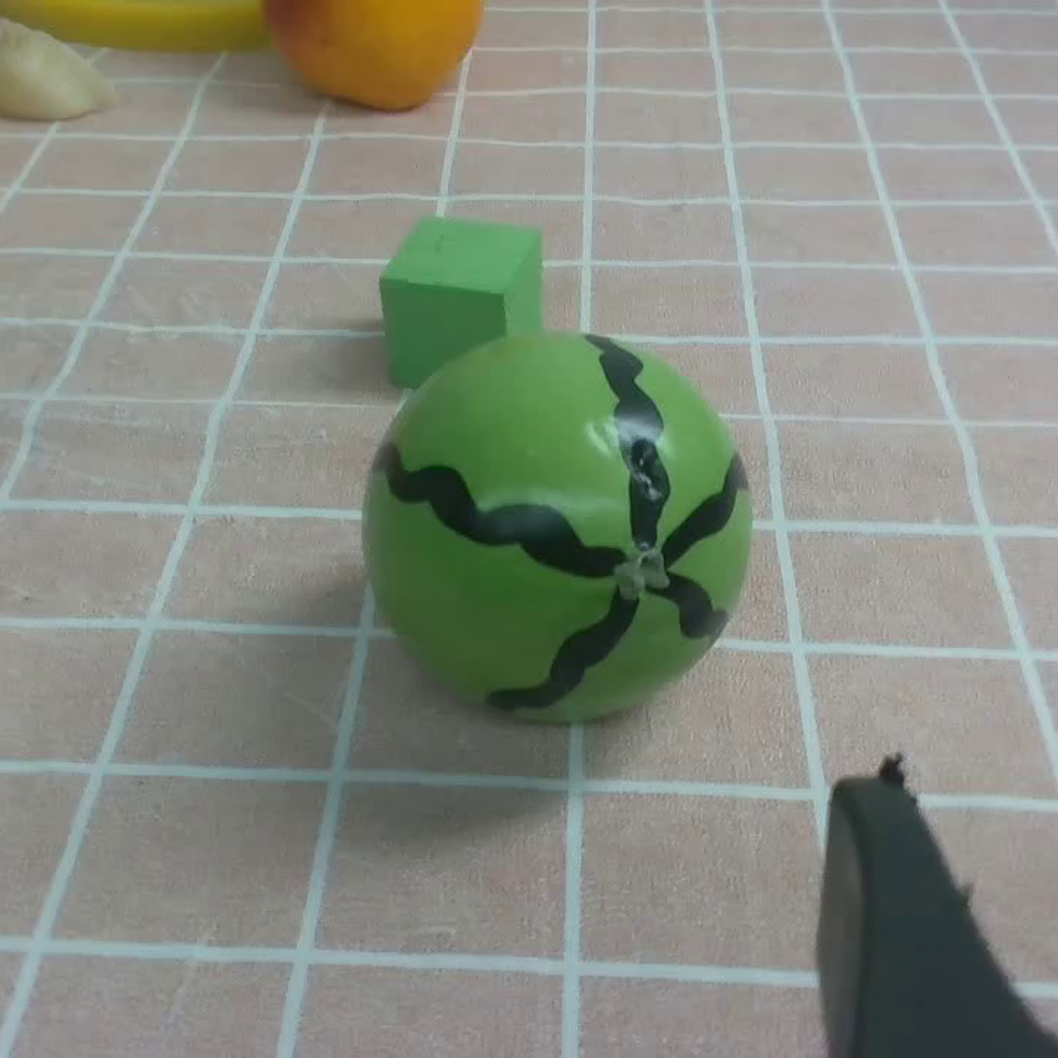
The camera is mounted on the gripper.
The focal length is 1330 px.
<question>Is the toy watermelon near column 556, row 509 or is the green cube near column 463, row 276 the farther one from the camera? Tell me briefly.</question>
<answer>The green cube.</answer>
<question>Determine whether the toy watermelon near column 556, row 509 is narrower than 3 cm.</question>
<answer>no</answer>
